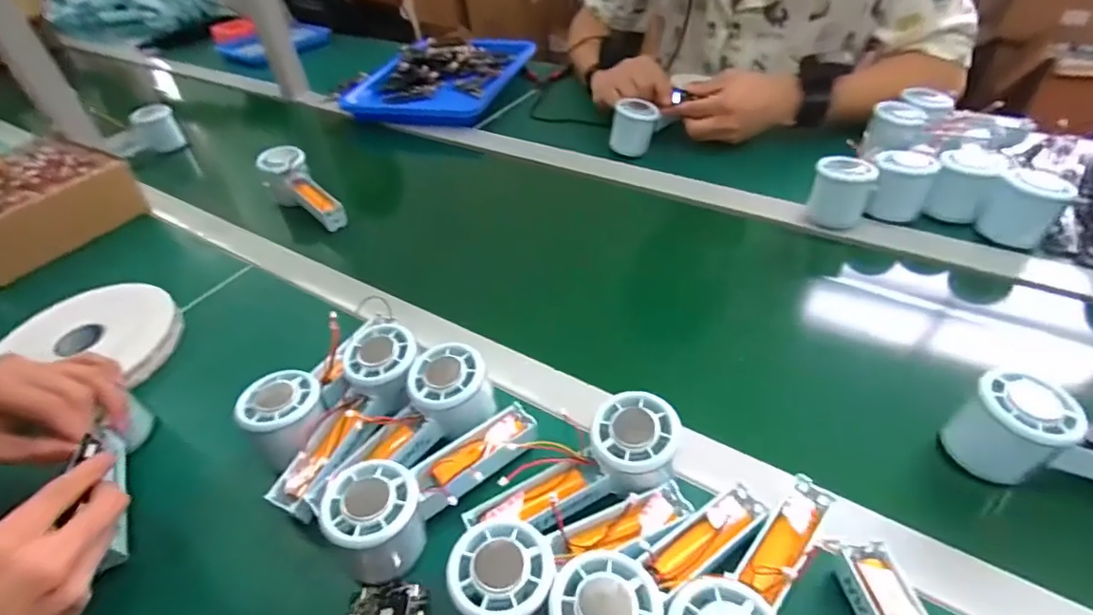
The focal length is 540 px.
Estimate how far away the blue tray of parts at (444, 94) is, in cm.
95.1
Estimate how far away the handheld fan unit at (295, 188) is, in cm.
67.6
